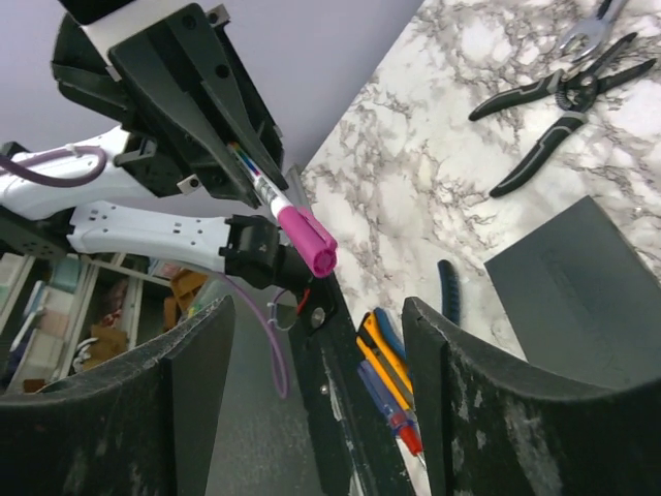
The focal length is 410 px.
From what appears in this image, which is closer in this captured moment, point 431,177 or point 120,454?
point 120,454

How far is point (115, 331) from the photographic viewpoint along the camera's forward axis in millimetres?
2423

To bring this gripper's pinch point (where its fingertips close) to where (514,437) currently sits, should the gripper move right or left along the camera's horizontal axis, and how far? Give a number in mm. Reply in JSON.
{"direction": "right", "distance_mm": 31}

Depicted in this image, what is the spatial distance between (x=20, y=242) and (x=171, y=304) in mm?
2478

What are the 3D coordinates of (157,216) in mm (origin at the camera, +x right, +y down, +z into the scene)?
(-234, -46, 535)

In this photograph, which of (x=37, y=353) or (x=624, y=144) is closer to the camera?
(x=624, y=144)

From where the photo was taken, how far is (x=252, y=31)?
0.65 meters

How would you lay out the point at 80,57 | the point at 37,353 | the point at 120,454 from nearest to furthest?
the point at 120,454
the point at 80,57
the point at 37,353

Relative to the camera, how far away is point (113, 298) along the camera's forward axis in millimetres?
2735

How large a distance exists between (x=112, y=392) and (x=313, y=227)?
105 millimetres

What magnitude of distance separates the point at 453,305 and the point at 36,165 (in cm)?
45.2

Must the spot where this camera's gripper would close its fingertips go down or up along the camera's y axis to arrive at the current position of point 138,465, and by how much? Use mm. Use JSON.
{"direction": "down", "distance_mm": 22}

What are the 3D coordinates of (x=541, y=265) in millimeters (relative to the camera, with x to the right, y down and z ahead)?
(167, 11, 322)

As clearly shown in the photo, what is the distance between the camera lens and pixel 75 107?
0.64 m

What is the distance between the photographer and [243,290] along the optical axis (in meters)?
0.79

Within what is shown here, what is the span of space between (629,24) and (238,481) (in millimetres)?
728

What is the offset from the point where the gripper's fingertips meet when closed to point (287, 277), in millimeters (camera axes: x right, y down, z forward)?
(-61, 19, 442)

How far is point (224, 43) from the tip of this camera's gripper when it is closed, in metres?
0.19

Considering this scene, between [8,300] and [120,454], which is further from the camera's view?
[8,300]

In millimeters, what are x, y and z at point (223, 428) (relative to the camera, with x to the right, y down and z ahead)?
(-190, 306, 694)

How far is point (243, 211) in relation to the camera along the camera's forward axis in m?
0.87

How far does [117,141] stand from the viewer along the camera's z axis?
385mm

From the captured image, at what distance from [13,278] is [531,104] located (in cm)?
284.7

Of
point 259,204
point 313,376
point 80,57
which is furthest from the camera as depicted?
point 313,376

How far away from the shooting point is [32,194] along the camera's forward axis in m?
0.43

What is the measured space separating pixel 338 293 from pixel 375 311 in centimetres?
10.3

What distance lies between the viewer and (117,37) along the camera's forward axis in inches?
8.77
